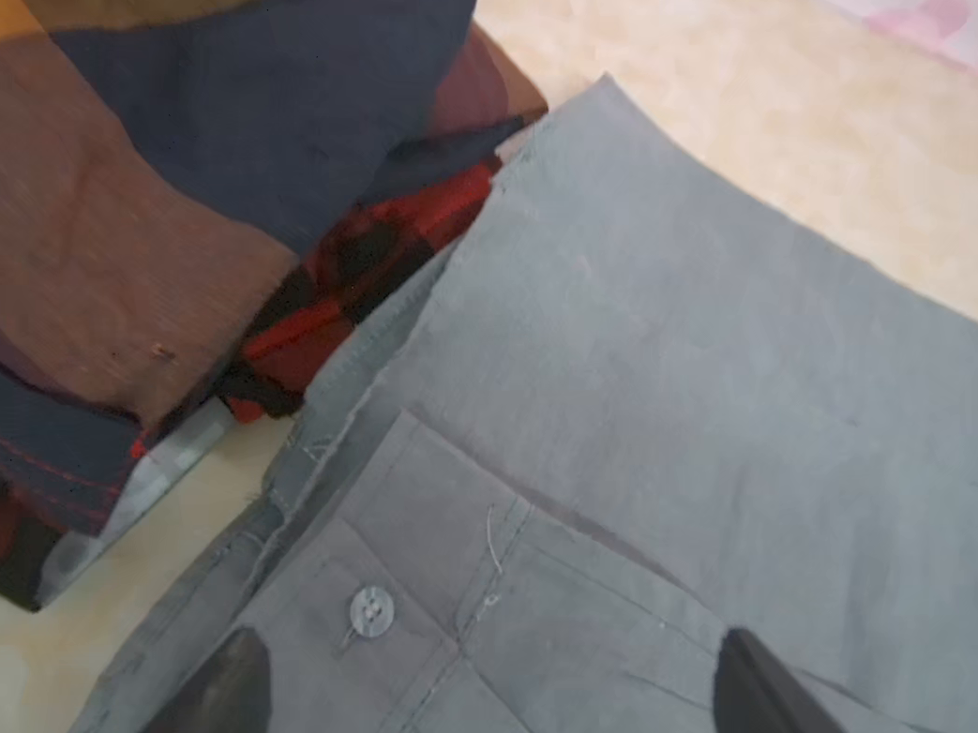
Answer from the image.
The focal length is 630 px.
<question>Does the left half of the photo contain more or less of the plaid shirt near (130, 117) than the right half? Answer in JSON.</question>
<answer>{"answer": "more"}</answer>
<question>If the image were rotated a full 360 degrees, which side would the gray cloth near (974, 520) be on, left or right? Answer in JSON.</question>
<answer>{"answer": "right"}</answer>
